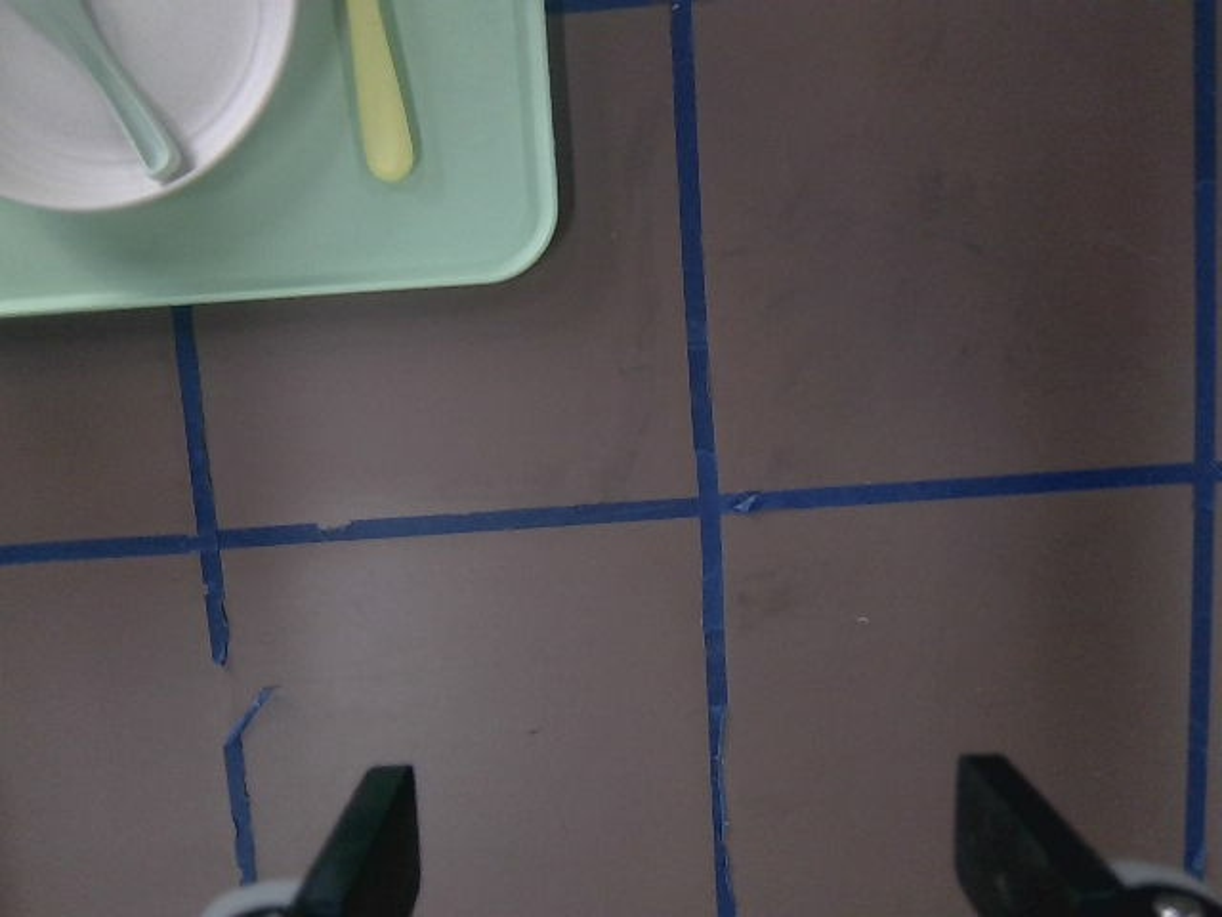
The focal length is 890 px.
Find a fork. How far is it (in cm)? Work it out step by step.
Pixel: (377, 98)
Endpoints: (356, 93), (401, 87)
Size in the image = √((401 − 356)² + (93 − 87)²) = 45 px
Actual size ≈ 2.1 cm
Distance = focal length × actual size / size in the image = 890 × 2.1 / 45 = 41.5 cm
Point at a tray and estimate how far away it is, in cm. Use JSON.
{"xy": [384, 251], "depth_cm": 40.9}
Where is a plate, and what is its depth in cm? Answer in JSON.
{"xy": [212, 98], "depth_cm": 39.1}
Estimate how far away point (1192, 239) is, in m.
0.41
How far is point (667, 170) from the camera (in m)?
0.41
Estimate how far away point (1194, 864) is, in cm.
44.5
